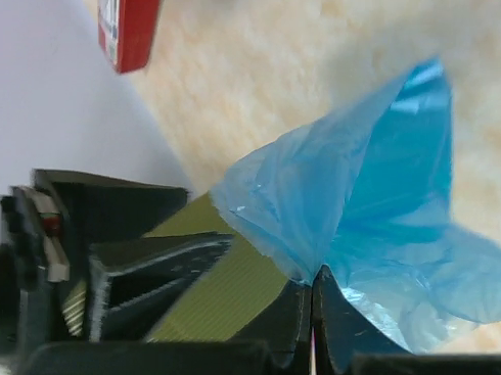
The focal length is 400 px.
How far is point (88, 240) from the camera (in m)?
0.24
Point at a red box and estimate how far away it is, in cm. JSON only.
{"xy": [129, 0], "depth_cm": 41.6}
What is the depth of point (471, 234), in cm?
34.4
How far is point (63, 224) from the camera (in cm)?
19.5
